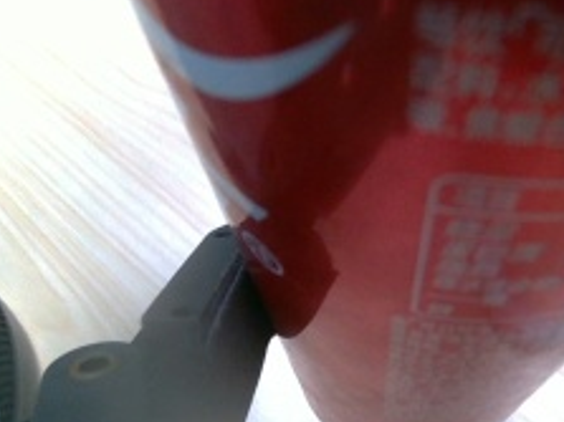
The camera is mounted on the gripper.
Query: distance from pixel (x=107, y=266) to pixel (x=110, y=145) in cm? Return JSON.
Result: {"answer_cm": 7}
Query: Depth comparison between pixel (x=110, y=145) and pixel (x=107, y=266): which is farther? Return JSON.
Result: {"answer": "pixel (x=110, y=145)"}
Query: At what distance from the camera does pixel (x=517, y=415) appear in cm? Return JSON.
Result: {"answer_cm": 16}
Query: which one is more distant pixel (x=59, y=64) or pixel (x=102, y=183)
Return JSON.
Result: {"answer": "pixel (x=59, y=64)"}
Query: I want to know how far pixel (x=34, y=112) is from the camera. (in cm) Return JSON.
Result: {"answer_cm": 31}
